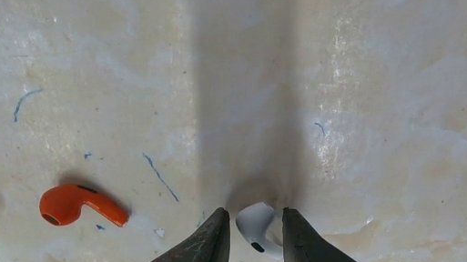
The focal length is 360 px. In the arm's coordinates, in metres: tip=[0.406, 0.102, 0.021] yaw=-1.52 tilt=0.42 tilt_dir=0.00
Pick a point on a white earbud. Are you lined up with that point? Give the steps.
White earbud: at (253, 219)
Where the gripper would land: (257, 214)
Gap right in the image ≈ -0.002 m
Gap up in the image ≈ -0.002 m
Image right, in the arm's axes = (cos(yaw), sin(yaw)) = (cos(-1.52), sin(-1.52)) = (0.051, -0.999)
Image up, in the arm's axes = (-sin(yaw), cos(yaw)) = (0.999, 0.051)
Move = gap right × image right + gap up × image up = -0.002 × (0.051, -0.999) + (-0.002) × (0.999, 0.051) = (-0.002, 0.002) m
Target = tip + move = (0.406, 0.102) + (-0.002, 0.002) = (0.404, 0.104) m
Length of the move = √((-0.002)² + 0.002²) = 0.003 m
Lined up (within 0.02 m)? 0.003 < 0.02, so yes
